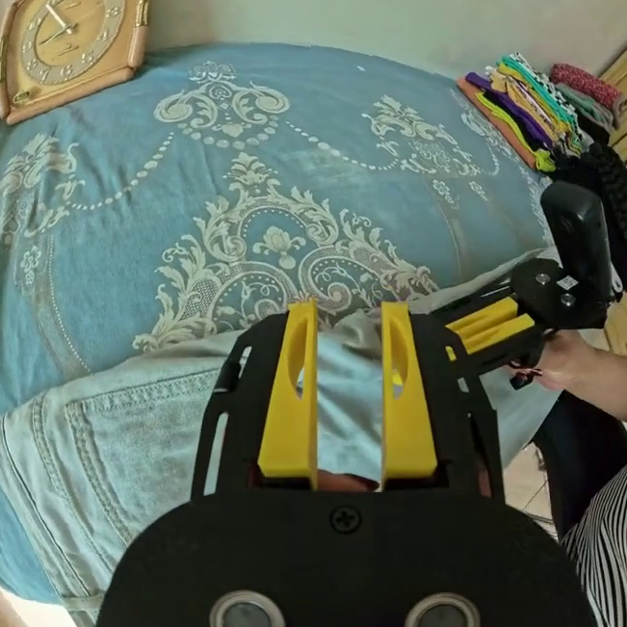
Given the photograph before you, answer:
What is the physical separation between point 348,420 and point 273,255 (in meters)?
0.266

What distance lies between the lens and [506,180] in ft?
2.234

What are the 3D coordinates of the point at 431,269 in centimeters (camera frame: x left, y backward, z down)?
(-22.2, -47.4, -8.4)

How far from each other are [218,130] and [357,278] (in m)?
0.442

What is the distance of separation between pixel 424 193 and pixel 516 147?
2.509 feet

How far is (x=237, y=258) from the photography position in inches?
15.95

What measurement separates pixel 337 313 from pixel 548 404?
1.541 feet

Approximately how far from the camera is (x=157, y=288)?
1.202ft

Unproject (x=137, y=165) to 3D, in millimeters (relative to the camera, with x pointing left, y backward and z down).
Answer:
(354, -426, -284)

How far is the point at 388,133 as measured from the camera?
1.967 feet

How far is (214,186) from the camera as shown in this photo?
1.446 feet

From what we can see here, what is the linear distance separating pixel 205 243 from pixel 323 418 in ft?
1.018

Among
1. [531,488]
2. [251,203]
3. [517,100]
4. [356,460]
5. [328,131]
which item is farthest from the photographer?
[531,488]

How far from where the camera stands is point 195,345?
30.2cm

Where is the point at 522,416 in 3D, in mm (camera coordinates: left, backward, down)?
(-369, -370, 188)

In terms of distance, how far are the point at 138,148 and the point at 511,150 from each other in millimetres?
1272

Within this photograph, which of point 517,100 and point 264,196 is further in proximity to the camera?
point 517,100

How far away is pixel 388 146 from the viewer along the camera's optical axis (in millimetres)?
579

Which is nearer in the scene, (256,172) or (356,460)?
(356,460)

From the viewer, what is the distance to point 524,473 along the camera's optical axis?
3.387 ft

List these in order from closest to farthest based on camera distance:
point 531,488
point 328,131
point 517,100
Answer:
point 328,131
point 517,100
point 531,488

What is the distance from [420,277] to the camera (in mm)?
461
